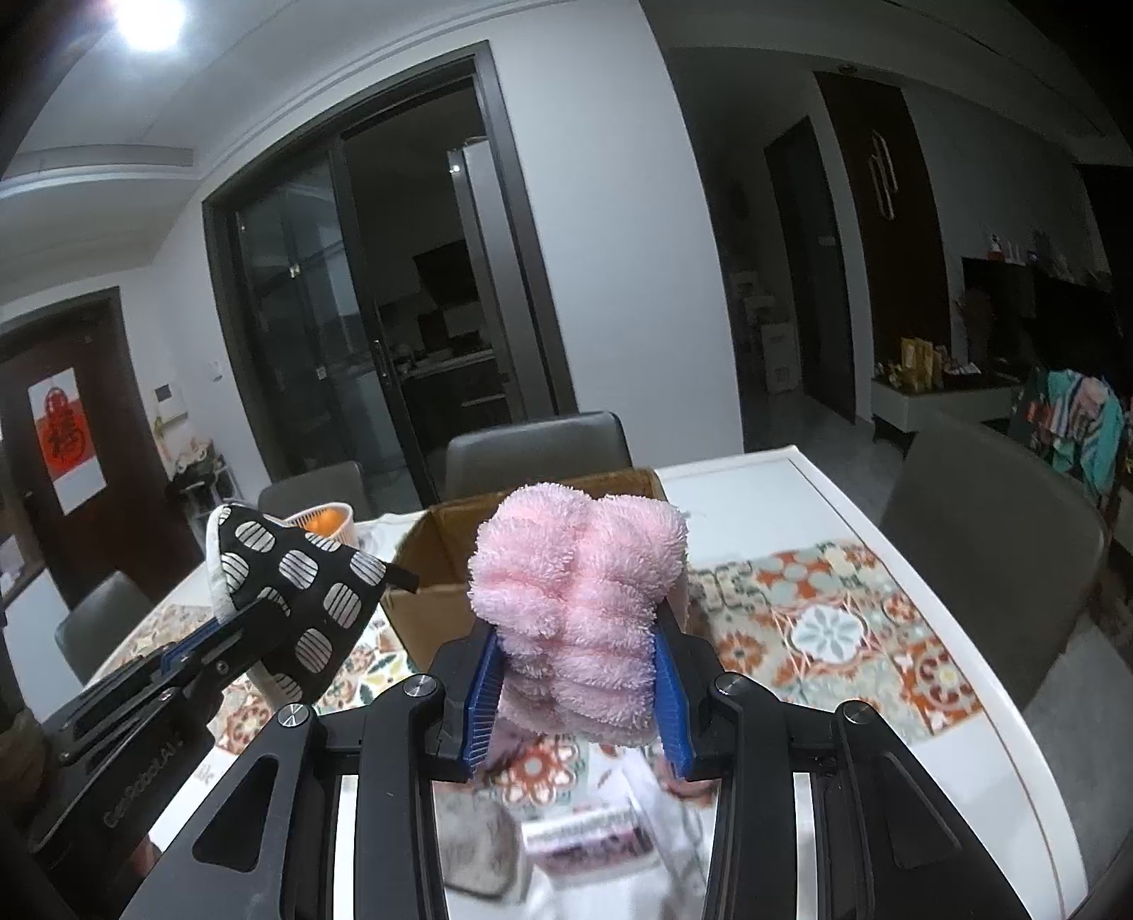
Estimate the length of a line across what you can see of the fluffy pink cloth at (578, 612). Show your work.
True size: about 4.6 cm
Opposite edges: (468, 596), (652, 624)
Size in pixels = sqrt((652 - 468)^2 + (624 - 596)^2) = 186 px
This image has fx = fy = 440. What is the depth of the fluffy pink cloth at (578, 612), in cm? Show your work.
Depth = focal length * true size / size in pixels = 440 * 4.6 / 186 = 10.9 cm
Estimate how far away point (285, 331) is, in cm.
161.1
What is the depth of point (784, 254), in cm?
293.3
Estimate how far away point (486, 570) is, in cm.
10.7
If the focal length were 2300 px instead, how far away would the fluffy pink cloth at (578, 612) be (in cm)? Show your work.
Depth = focal length * true size / size in pixels = 2300 * 4.6 / 186 = 56.9 cm
